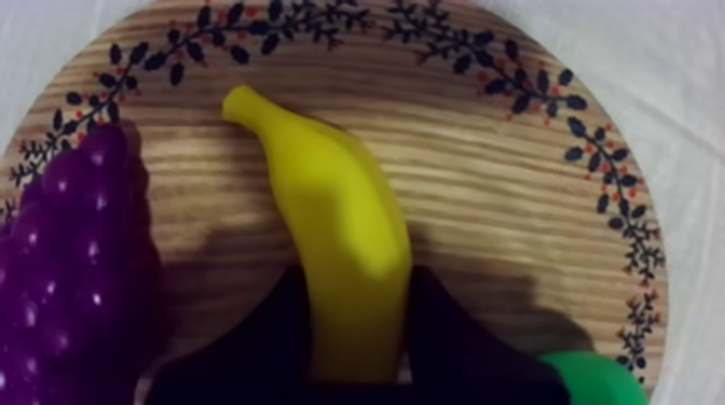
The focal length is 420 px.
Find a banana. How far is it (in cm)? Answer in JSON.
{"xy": [334, 237], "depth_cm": 11.4}
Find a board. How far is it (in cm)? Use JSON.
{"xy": [487, 162], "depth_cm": 13.7}
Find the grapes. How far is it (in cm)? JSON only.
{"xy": [65, 281], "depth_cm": 9.2}
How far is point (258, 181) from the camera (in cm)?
13.4
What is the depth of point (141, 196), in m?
0.126
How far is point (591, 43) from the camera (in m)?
0.144
